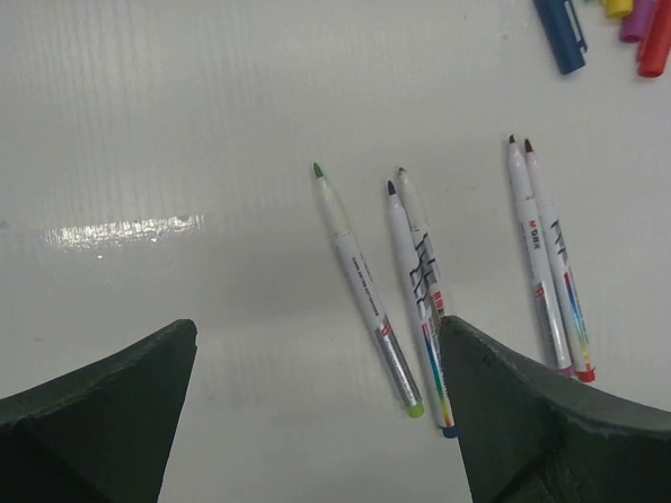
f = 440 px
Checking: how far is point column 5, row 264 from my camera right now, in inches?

Depth: 8in.

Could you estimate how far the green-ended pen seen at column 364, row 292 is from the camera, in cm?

About 22cm from the camera.

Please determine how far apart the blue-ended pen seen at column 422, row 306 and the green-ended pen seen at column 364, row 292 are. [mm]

The distance is about 30mm.

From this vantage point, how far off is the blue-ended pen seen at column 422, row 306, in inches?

Maybe 9in.

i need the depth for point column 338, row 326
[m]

0.22m.

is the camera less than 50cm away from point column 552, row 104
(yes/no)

Yes.

